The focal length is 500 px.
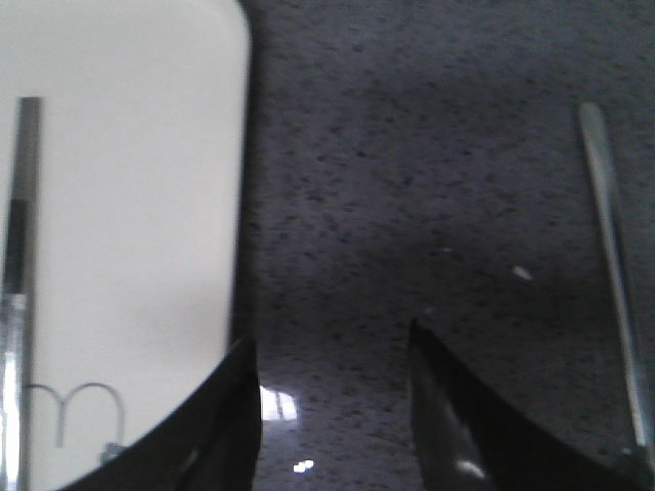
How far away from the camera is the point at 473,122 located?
0.654 feet

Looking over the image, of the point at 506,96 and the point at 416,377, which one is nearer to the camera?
the point at 416,377

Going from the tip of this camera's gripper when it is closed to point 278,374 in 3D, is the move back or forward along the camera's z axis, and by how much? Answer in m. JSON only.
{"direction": "forward", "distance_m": 0.075}

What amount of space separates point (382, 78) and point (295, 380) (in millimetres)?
122

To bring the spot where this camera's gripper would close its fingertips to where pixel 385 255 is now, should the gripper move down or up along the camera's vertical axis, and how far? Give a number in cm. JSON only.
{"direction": "up", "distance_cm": 2.4}

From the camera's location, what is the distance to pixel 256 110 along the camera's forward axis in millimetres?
199

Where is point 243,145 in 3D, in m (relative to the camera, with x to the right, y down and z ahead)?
(-0.030, -0.032, 0.186)

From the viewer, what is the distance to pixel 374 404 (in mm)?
191

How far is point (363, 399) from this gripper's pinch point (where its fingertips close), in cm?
8.2

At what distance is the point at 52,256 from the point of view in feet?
0.636

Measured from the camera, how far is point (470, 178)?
198 millimetres

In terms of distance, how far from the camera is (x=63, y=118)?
197 mm

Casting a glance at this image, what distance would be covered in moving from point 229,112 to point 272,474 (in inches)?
5.39

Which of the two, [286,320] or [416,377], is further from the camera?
[286,320]

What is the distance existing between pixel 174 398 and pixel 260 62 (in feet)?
0.438

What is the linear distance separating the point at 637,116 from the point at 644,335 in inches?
3.35

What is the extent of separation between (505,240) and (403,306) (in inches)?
1.84

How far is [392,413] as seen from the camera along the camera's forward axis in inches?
7.53

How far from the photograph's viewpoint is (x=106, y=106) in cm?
19.7

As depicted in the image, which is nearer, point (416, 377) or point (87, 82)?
point (416, 377)

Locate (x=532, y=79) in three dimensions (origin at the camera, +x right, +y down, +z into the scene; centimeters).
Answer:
(8.2, -6.1, 20.1)

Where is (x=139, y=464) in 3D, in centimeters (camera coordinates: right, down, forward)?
(-2.5, 3.1, 6.8)

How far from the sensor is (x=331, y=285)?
0.638 feet

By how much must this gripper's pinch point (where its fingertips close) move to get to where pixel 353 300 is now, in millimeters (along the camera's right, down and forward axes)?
(8, -6, 78)
